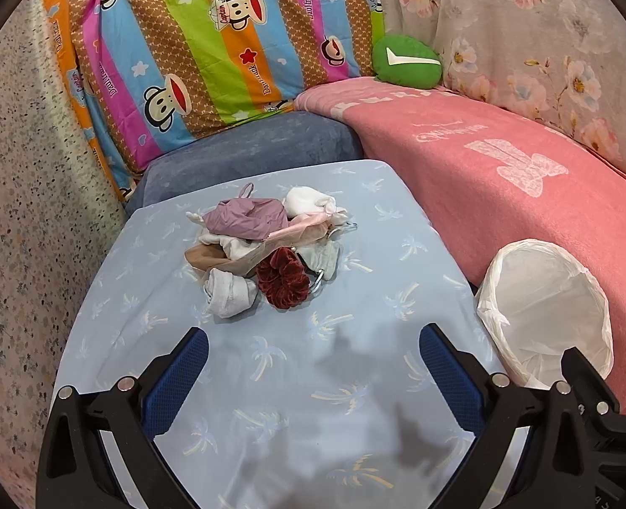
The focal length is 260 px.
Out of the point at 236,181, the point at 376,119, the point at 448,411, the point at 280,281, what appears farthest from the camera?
the point at 376,119

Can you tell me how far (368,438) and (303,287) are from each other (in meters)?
0.177

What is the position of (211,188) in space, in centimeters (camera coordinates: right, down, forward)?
(-24.3, -15.8, 57.1)

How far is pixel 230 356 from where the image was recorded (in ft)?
0.888

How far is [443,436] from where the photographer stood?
17.3cm

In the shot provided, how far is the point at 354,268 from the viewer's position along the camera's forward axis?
33.8 centimetres

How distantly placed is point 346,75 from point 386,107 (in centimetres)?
47.9

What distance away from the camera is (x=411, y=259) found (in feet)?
1.098

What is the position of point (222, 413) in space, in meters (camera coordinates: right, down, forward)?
(-0.094, 0.166, 0.220)

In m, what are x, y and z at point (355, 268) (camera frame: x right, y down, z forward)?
(0.057, 0.019, 0.338)

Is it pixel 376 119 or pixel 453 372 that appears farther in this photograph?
pixel 376 119

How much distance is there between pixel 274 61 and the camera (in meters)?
0.819

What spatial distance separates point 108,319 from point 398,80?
137.8 cm

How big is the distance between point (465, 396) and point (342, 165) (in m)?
0.542

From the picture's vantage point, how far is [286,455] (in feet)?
0.610

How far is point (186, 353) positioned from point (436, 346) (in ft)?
0.325

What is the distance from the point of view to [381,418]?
0.660 ft

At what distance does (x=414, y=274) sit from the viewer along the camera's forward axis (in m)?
0.316

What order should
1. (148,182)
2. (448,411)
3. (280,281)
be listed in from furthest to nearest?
(148,182)
(280,281)
(448,411)

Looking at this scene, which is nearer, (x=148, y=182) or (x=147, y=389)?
(x=147, y=389)

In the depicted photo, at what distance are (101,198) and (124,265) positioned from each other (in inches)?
20.75

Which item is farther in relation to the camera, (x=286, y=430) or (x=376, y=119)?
(x=376, y=119)

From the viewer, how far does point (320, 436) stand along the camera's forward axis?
0.197 m
